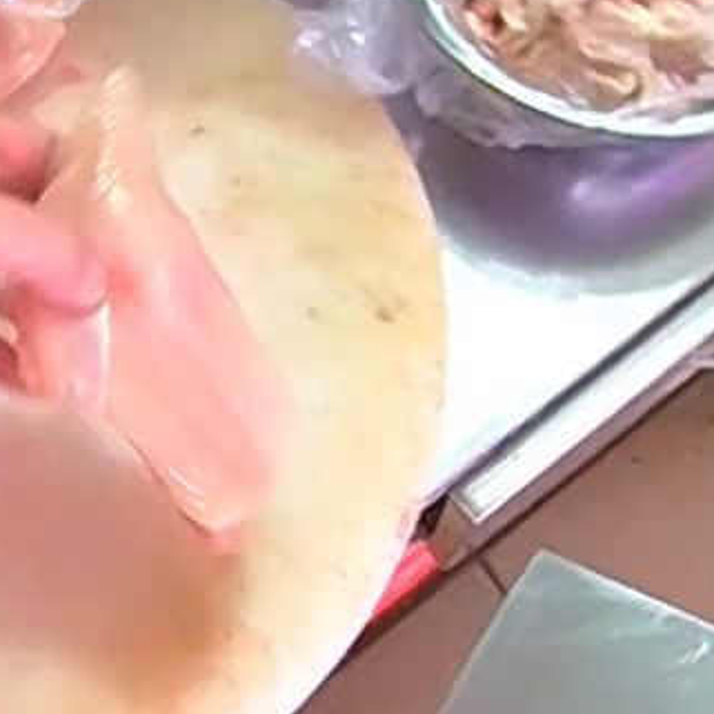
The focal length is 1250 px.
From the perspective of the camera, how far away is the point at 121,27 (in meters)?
0.554

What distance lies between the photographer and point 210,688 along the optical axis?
18.44 inches

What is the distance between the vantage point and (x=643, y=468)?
1335 millimetres

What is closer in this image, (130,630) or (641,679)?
(641,679)

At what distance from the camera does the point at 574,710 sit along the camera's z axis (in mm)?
420

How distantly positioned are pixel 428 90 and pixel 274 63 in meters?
0.075

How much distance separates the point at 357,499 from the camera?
0.490 metres

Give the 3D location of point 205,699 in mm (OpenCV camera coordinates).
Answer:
(-56, 126, 467)

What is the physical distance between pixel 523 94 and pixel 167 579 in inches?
9.14

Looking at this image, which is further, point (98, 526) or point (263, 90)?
point (263, 90)

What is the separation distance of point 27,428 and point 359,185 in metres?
0.171

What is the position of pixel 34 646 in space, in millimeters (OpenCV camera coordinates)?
(-121, 108, 470)

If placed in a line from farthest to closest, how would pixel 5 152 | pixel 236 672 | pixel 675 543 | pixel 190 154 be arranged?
pixel 675 543 > pixel 190 154 > pixel 236 672 > pixel 5 152

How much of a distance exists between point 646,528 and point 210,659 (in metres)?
0.920

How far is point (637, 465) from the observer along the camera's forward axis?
1334 millimetres

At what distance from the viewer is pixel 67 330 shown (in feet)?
1.241

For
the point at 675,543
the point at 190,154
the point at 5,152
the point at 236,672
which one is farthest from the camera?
the point at 675,543

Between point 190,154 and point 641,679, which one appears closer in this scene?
point 641,679

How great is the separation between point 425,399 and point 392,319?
0.037m

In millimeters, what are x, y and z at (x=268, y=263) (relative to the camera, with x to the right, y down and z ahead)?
(-38, -39, 525)

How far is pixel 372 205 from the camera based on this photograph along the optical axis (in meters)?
0.526

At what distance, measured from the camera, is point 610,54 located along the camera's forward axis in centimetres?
52.3

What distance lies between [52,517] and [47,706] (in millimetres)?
71
